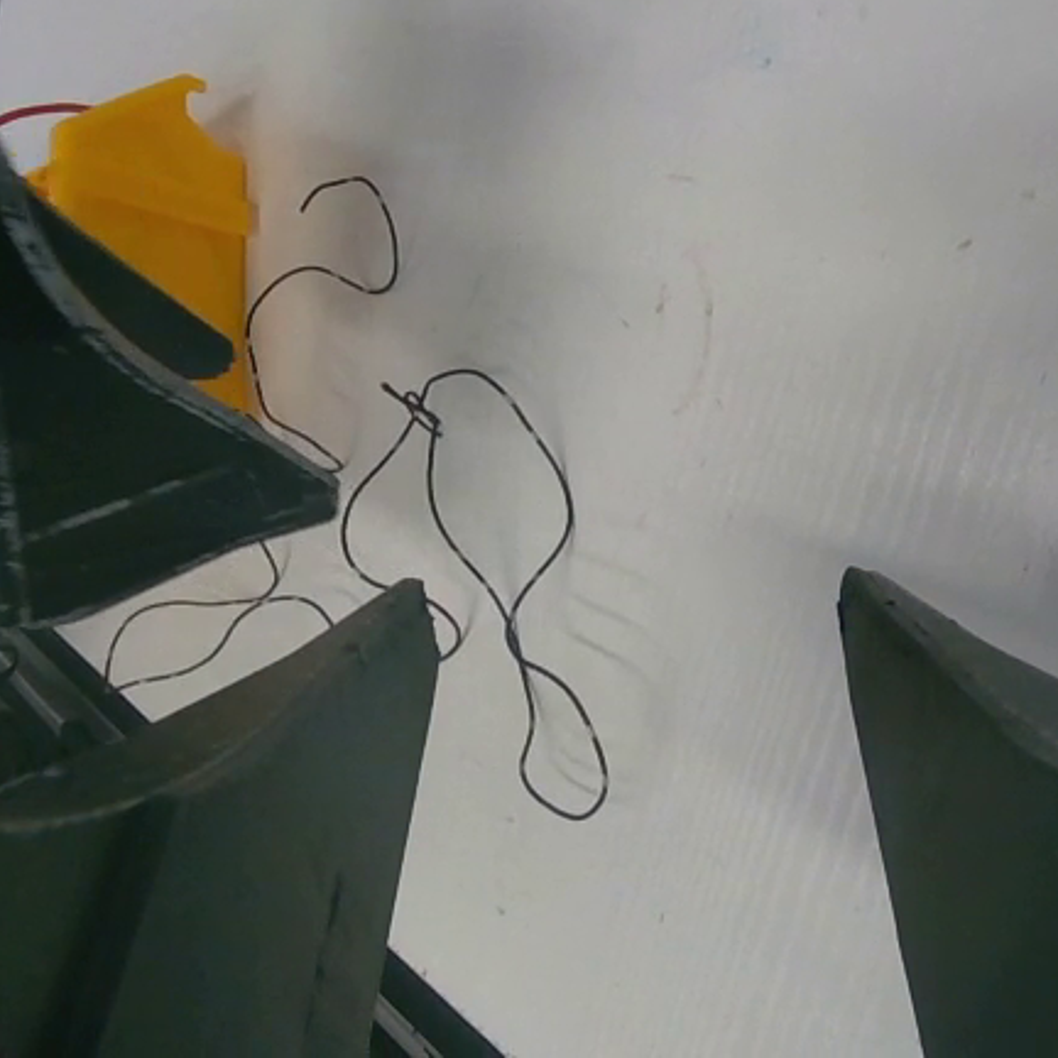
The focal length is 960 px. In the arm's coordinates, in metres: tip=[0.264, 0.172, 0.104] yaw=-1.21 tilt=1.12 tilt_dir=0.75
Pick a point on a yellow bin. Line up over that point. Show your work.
Yellow bin: pixel (135, 170)
Where the gripper would land: (890, 590)
Offset right in the picture ≈ -0.274 m
Offset up in the picture ≈ 0.160 m
Picture right, in the arm's axes = (cos(yaw), sin(yaw)) = (cos(-1.21), sin(-1.21)) = (0.353, -0.936)
Picture up, in the arm's axes = (-sin(yaw), cos(yaw)) = (0.936, 0.353)
Move = offset right * picture right + offset up * picture up = -0.274 * (0.353, -0.936) + 0.160 * (0.936, 0.353) = (0.053, 0.313) m
Goal = tip + move = (0.264, 0.172) + (0.053, 0.313) = (0.317, 0.485) m
Length of the move = sqrt(0.053^2 + 0.313^2) = 0.317 m
Lined up before the move (within 0.02 m)? 0.317 >= 0.02, so no
